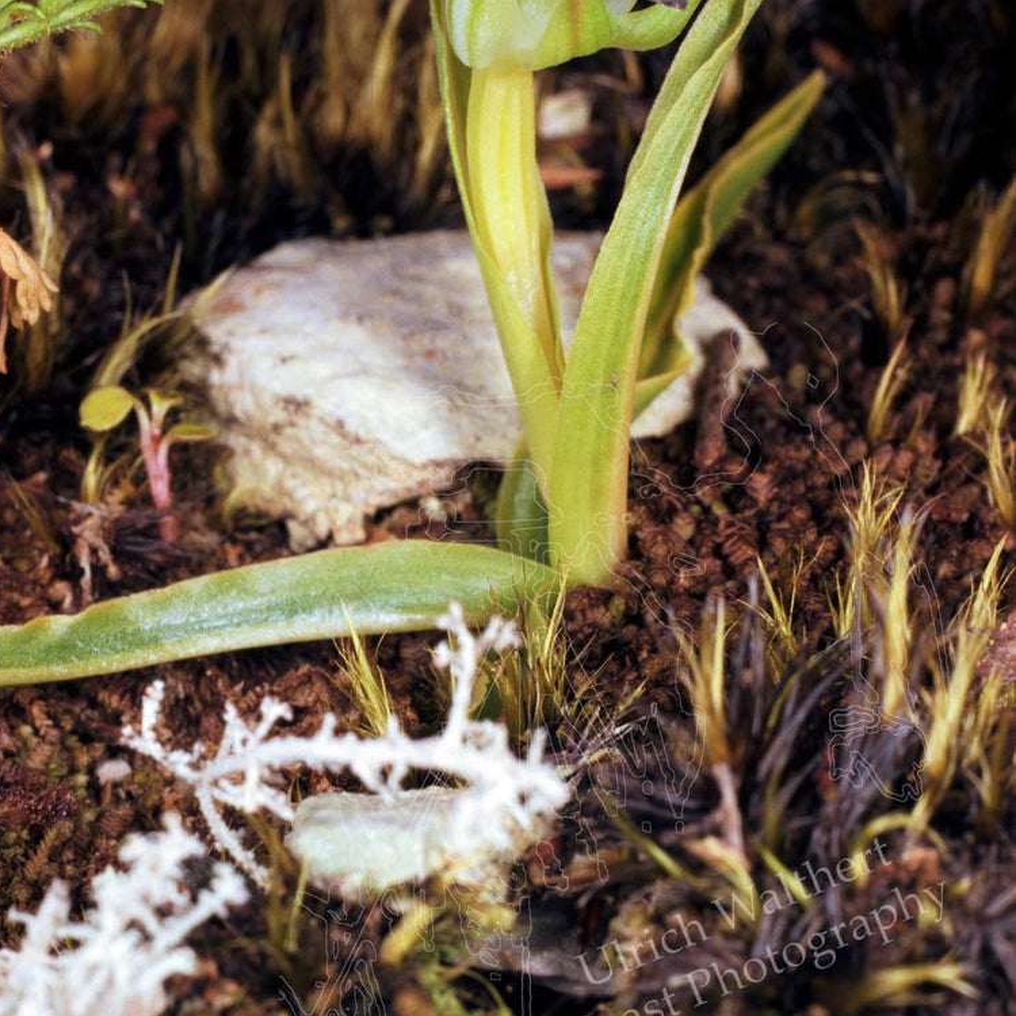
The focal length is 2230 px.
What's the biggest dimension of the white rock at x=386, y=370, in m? 0.040 m
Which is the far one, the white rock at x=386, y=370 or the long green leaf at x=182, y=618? The white rock
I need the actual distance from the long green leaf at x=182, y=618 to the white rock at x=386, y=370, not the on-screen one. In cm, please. 2.9 cm
